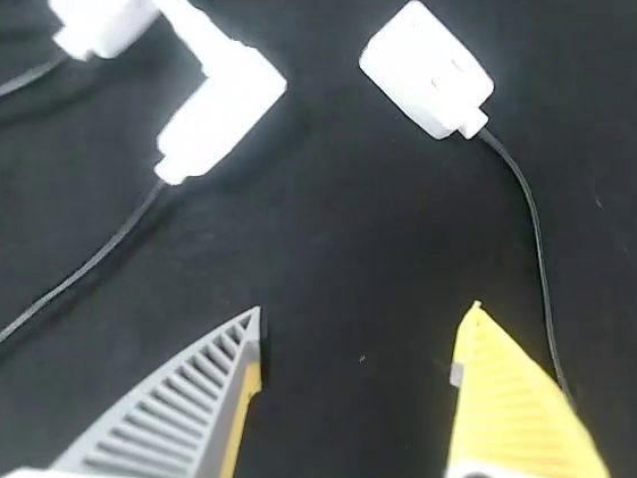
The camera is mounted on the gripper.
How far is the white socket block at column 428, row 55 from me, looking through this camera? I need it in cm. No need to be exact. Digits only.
21
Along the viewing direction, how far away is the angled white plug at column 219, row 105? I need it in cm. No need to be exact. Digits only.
19
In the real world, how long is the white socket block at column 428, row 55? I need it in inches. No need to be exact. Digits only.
2
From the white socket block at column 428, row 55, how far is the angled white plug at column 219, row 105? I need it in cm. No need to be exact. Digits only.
9
